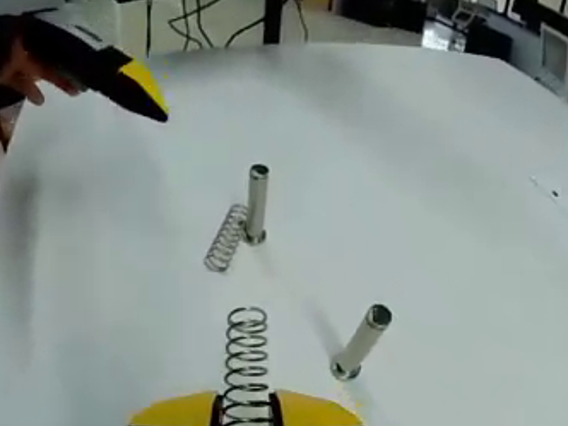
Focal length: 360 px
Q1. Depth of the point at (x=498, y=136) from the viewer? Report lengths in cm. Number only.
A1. 46.1

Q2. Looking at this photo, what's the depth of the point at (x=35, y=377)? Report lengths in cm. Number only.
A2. 15.2

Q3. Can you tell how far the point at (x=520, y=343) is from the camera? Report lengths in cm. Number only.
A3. 20.9

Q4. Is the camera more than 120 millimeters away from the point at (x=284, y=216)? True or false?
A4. true

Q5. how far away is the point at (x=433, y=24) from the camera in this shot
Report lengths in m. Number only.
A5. 4.815

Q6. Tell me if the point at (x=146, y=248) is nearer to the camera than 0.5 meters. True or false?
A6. true

